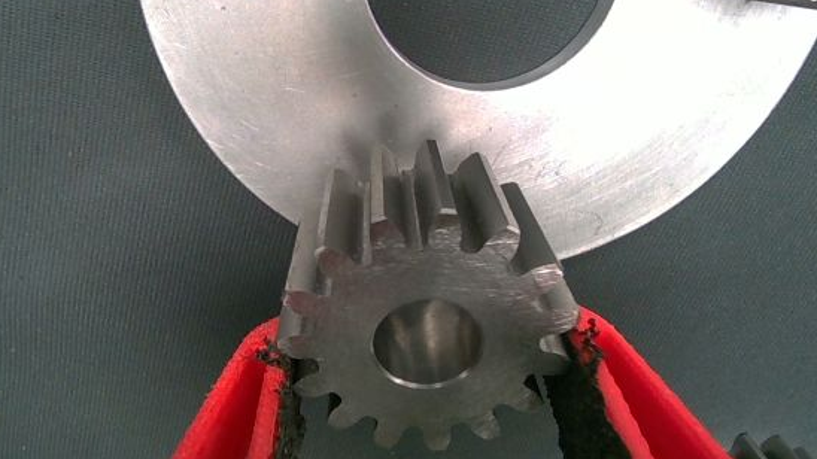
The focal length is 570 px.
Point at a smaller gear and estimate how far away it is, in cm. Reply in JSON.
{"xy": [427, 318], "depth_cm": 8.5}
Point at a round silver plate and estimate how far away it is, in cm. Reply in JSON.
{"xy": [273, 100], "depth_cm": 11.6}
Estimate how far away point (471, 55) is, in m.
0.120
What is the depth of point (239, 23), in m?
0.110
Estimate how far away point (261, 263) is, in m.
0.138
